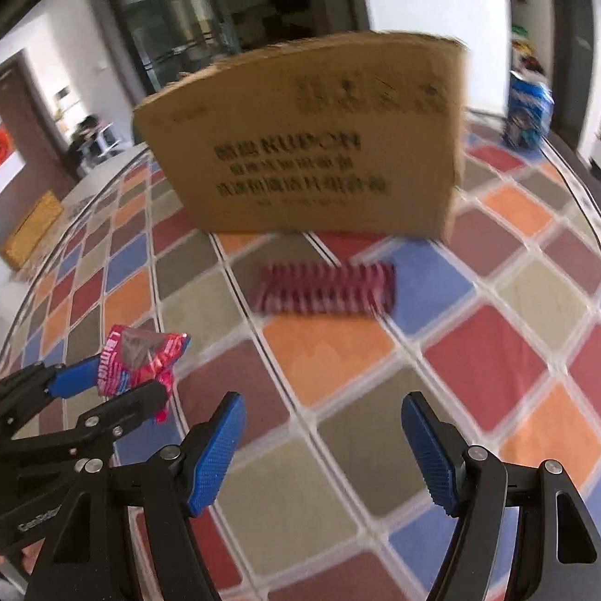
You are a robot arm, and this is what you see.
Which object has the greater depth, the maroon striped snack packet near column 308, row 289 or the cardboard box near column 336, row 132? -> the maroon striped snack packet
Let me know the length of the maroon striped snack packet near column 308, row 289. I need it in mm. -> about 95 mm
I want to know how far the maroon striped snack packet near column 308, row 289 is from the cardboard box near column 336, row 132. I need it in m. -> about 0.103 m
